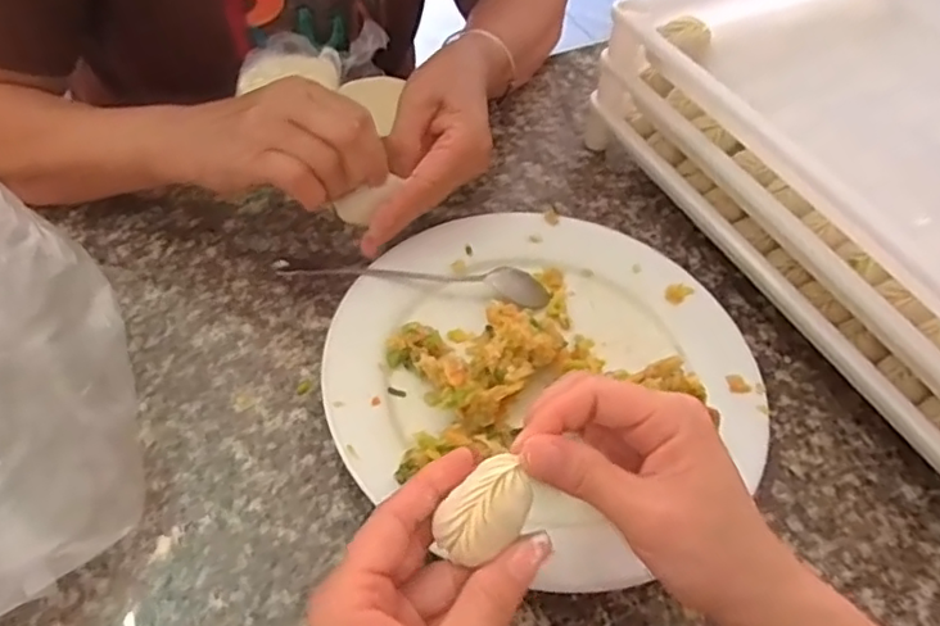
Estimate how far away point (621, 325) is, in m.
0.409
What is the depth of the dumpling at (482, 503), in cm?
27.5
